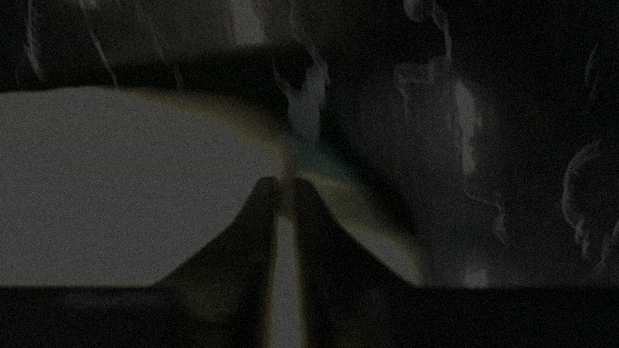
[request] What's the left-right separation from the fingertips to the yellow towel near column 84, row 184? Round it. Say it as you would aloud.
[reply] Eight centimetres left
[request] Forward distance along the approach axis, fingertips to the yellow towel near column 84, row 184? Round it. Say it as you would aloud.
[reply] Four centimetres
